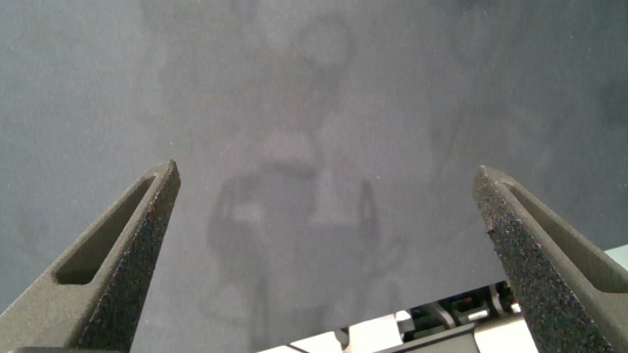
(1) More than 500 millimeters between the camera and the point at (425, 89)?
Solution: No.
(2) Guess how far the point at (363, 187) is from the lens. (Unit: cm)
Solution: 30.4 centimeters.
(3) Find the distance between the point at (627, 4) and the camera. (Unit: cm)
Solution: 31.8 centimeters.
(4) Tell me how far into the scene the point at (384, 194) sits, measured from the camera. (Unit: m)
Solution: 0.306 meters.
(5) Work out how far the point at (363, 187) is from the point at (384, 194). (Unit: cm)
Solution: 1.8 centimeters.
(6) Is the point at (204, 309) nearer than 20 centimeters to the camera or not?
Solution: No.
